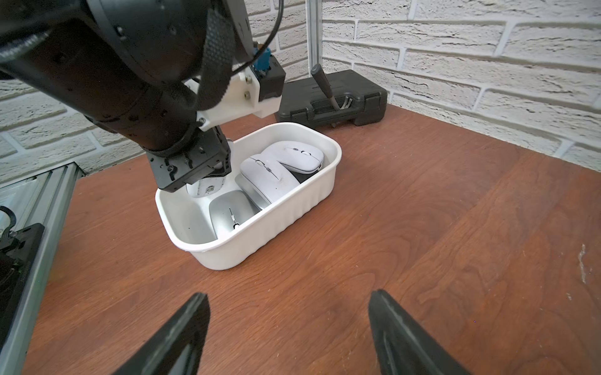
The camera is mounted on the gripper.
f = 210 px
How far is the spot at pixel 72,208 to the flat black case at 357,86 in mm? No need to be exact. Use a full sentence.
The distance of the spot at pixel 72,208 from the flat black case at 357,86 is about 597 mm.

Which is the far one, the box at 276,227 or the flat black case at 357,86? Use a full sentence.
Comparing the flat black case at 357,86 and the box at 276,227, the more distant object is the flat black case.

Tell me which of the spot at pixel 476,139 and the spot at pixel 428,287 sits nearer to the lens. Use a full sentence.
Of the spot at pixel 476,139 and the spot at pixel 428,287, the shallower in depth is the spot at pixel 428,287.

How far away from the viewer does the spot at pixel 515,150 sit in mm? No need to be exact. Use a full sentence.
The estimated depth of the spot at pixel 515,150 from the camera is 348 mm.

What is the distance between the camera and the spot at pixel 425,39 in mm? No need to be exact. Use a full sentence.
From the viewpoint of this photo, the spot at pixel 425,39 is 439 mm away.

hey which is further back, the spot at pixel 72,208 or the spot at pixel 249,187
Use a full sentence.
In terms of distance to the camera, between the spot at pixel 72,208 and the spot at pixel 249,187 the larger belongs to the spot at pixel 72,208.

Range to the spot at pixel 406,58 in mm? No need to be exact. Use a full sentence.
The distance between the camera and the spot at pixel 406,58 comes out to 486 mm.

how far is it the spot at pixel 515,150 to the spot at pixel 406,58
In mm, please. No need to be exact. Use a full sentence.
As the crow flies, the spot at pixel 515,150 to the spot at pixel 406,58 is 279 mm.

